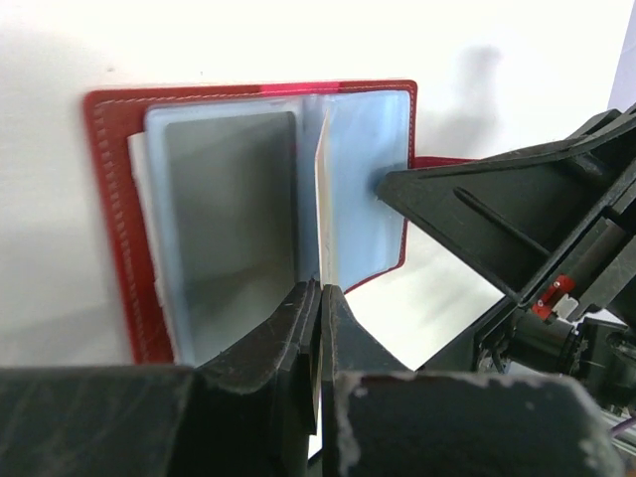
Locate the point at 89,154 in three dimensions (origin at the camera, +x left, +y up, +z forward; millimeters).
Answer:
(63, 23, 121)

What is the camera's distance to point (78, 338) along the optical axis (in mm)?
131

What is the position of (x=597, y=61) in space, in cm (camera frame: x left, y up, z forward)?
(-32.2, 20.4, 48.0)

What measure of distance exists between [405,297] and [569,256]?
0.124m

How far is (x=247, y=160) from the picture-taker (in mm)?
155

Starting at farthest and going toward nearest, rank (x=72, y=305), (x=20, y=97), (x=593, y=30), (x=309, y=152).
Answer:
(x=593, y=30)
(x=309, y=152)
(x=72, y=305)
(x=20, y=97)

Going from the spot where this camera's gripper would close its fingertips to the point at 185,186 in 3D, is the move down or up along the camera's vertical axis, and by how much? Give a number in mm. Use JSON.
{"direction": "up", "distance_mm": 35}

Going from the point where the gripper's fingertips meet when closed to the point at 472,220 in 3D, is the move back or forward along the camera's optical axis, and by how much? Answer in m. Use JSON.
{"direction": "forward", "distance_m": 0.039}

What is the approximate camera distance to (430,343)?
0.335 m

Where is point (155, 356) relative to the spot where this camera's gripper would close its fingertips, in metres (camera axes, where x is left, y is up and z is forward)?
(0.058, -0.023, 0.002)

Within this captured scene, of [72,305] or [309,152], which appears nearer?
[72,305]

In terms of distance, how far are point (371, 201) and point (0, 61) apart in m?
0.150

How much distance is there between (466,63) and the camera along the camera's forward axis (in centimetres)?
26.1

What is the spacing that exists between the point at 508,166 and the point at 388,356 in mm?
132

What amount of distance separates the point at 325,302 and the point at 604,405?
1.283 feet

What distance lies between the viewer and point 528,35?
0.319 metres

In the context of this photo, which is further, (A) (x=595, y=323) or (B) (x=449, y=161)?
(A) (x=595, y=323)

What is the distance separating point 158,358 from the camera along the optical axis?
152mm

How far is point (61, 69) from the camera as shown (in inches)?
4.36

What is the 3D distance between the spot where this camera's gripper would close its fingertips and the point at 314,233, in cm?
4.0

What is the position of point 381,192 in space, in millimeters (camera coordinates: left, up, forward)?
(-29, 21, 198)

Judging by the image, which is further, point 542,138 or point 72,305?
point 542,138

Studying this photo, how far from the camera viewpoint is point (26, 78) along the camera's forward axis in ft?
0.348

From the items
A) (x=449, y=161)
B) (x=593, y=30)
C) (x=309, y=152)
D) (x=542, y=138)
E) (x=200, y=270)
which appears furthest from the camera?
(x=593, y=30)

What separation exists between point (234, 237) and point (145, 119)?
0.167 ft

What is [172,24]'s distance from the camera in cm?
12.8

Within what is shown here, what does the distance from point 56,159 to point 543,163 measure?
0.176 m
